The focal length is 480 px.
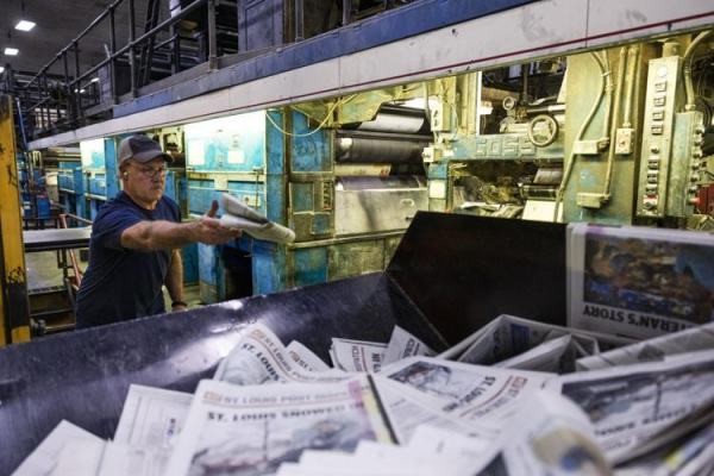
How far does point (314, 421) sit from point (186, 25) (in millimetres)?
5567

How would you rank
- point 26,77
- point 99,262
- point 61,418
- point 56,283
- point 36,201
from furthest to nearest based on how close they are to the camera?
point 26,77, point 36,201, point 56,283, point 99,262, point 61,418

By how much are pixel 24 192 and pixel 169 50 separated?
455cm

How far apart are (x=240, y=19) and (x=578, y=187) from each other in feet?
9.94

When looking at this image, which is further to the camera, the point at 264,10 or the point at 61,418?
the point at 264,10

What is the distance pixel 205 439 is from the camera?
0.80 meters

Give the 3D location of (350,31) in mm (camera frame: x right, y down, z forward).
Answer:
(-33, -1047, 2428)

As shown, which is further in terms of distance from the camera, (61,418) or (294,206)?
(294,206)

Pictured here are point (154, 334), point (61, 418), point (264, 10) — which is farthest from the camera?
point (264, 10)

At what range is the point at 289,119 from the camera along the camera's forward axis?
378cm

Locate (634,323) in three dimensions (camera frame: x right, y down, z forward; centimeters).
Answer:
(64, 20, 111)

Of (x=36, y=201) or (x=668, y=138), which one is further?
(x=36, y=201)

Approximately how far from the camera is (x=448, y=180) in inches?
146

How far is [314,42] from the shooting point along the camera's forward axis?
2674 mm

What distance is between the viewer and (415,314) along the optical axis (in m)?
1.58

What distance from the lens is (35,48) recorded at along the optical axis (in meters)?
11.9

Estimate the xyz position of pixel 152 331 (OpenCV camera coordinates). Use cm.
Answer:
(-52, 24, 122)

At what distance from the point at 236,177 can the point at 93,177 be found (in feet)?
16.0

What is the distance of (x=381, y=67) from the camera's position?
227 cm

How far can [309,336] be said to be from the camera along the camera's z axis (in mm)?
1371

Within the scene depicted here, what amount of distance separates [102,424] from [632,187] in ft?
7.68

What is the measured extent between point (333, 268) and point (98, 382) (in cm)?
321

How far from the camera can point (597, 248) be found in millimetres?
1157
